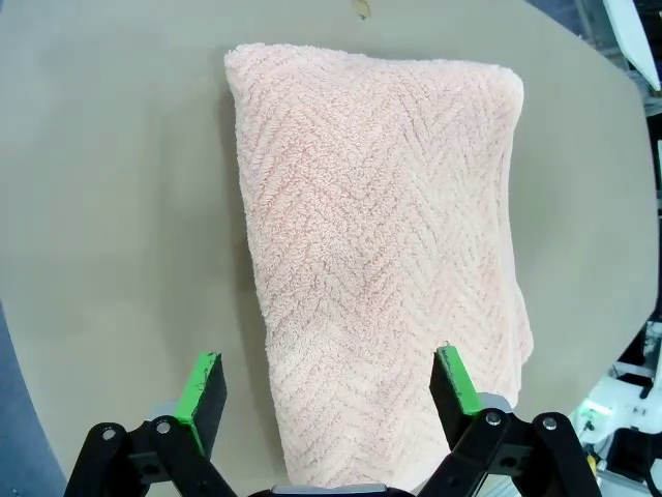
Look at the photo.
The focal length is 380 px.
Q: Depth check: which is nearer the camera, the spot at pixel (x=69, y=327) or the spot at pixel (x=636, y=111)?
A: spot at pixel (x=69, y=327)
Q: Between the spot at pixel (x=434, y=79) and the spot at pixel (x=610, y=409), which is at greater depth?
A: spot at pixel (x=610, y=409)
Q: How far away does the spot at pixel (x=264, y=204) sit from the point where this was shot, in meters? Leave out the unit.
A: 0.180
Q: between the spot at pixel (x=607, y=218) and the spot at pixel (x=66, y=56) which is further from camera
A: spot at pixel (x=607, y=218)
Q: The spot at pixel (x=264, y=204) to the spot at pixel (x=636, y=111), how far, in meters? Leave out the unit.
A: 0.941
